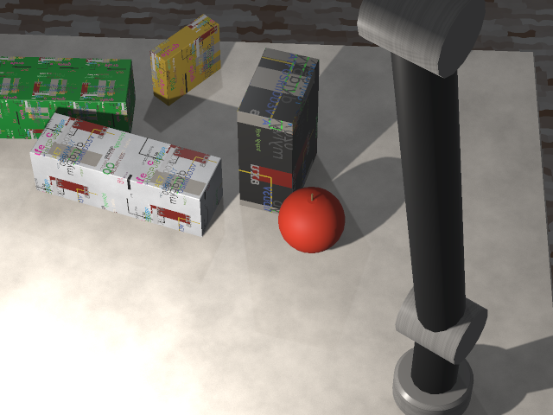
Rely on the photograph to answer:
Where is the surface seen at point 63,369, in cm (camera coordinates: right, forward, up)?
(-22.9, 165.8, -17.4)

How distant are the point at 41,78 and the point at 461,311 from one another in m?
0.631

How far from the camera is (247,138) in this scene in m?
1.710

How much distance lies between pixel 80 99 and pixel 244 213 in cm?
23.6

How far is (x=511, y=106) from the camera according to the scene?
6.248 ft

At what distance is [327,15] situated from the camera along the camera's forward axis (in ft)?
10.110

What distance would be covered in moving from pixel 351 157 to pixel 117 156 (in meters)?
0.284

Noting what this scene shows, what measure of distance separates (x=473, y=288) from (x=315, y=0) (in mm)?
1479

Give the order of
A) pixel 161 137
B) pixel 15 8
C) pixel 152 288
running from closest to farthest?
pixel 152 288, pixel 161 137, pixel 15 8

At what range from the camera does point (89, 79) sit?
6.034ft

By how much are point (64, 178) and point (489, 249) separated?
0.494 metres

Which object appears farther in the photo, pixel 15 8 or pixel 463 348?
pixel 15 8

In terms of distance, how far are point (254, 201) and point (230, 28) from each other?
131.6cm

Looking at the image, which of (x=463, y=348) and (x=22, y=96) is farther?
(x=22, y=96)

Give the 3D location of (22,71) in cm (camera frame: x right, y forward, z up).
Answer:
(-30.3, 184.9, 16.3)

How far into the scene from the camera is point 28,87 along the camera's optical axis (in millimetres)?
1831

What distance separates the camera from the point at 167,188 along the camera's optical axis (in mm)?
1733

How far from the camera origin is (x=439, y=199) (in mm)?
1287

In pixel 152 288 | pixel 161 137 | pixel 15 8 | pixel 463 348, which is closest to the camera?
pixel 463 348

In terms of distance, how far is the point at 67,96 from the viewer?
182.2 cm

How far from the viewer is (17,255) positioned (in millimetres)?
1758

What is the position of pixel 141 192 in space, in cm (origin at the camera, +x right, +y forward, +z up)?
(-15.3, 175.0, 1.7)
